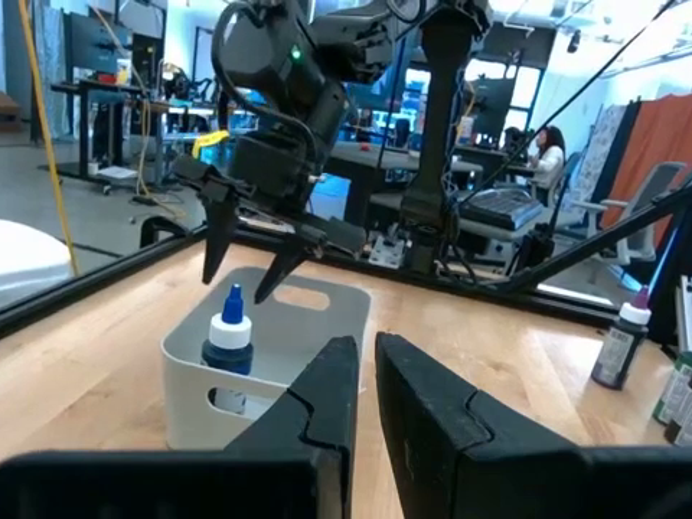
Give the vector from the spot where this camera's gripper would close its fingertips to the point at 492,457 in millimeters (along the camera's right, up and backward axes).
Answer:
(13, -3, 55)

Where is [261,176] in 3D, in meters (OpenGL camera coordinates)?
(-0.063, 0.062, -0.348)

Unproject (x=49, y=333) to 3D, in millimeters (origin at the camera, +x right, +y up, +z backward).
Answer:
(-284, -71, -429)

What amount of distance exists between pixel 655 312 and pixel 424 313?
35.7 centimetres

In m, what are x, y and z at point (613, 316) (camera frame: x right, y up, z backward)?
(0.416, -0.089, -0.747)

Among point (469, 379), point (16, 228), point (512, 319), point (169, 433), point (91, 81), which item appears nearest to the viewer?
point (169, 433)

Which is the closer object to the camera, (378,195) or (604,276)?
(378,195)

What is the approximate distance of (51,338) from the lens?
421 mm

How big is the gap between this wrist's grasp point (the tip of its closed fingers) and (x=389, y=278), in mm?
666

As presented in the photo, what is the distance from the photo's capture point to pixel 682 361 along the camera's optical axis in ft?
1.559

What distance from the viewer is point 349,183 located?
121.0 centimetres

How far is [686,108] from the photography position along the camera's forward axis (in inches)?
140.19

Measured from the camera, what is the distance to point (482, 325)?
658mm

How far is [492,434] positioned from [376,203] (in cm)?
104.6

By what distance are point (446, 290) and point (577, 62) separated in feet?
14.353

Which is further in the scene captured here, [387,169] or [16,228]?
[16,228]

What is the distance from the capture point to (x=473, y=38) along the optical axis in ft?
1.932

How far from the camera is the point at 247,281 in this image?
46.5cm

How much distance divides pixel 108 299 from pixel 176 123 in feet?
14.629

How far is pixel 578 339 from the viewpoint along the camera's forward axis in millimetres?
678

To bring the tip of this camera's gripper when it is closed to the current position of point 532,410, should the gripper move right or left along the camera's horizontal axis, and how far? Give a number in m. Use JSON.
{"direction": "right", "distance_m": 0.180}

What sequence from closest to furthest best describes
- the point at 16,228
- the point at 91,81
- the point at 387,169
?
the point at 387,169
the point at 16,228
the point at 91,81

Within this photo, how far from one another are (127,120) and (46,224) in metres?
1.624

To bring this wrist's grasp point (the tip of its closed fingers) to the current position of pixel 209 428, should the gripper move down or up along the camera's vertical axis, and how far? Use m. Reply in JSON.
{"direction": "down", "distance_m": 0.091}

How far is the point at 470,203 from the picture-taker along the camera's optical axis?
105.9 centimetres

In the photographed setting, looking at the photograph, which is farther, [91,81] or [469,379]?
[91,81]

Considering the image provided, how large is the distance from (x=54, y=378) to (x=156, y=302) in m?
0.174
